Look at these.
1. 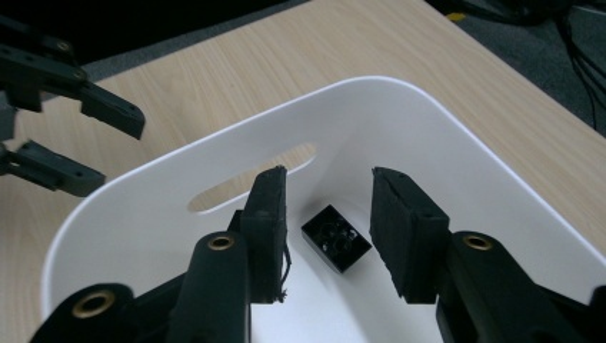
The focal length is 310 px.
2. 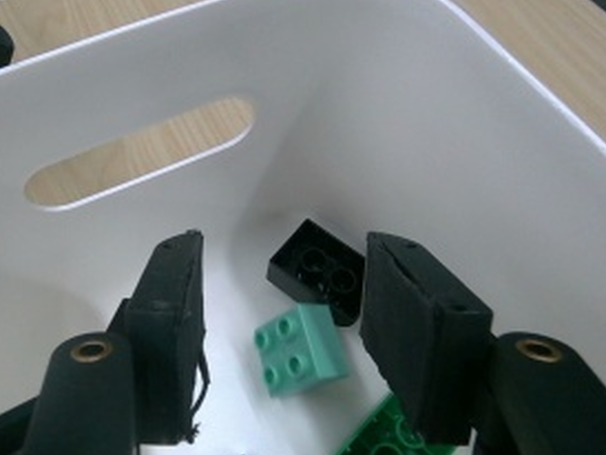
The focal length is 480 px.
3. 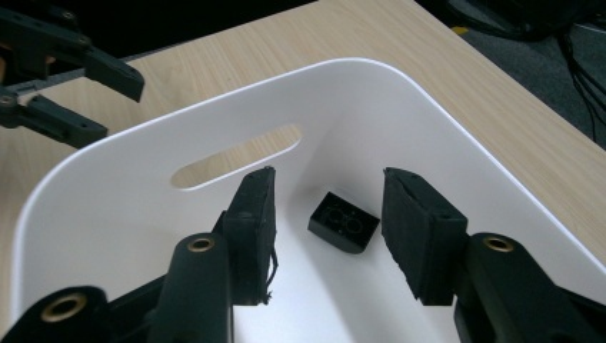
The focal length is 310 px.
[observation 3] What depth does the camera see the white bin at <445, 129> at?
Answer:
Around 14.3 cm.
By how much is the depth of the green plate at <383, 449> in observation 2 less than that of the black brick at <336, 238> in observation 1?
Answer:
4.9 cm.
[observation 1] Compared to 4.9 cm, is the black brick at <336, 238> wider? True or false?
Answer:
False.
